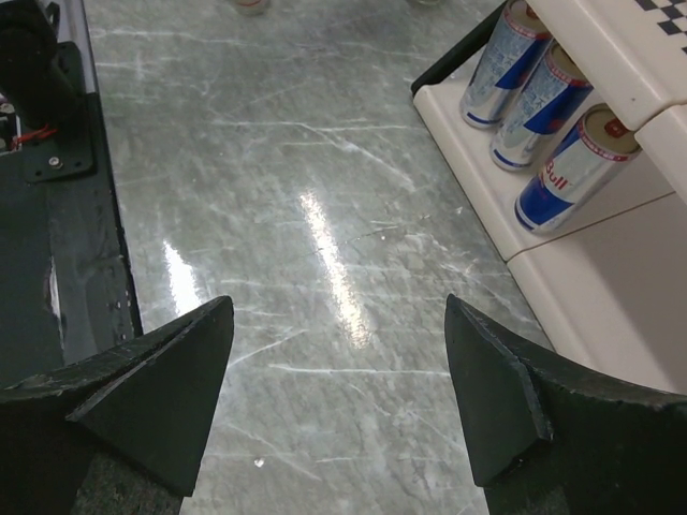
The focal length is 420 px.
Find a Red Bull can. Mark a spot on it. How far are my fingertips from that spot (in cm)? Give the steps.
Where the fingertips would meet: pixel (336, 307), depth ≈ 14.9 cm
Red Bull can: pixel (595, 150), depth ≈ 32.5 cm
Ahead = object depth - fingertip depth = 32.5 - 14.9 = 17.6 cm
Right of the fingertips ≈ 19.5 cm
Down from the fingertips ≈ -10.0 cm
Straight-line distance = sqrt(ahead^2 + right^2 + down^2) = sqrt(17.6^2 + 19.5^2 + (-10.0)^2) = 28.1 cm
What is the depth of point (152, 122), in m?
0.494
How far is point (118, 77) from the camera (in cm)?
51.8
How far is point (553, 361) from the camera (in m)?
0.088
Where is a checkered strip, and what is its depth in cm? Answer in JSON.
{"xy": [669, 20], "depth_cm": 27.5}
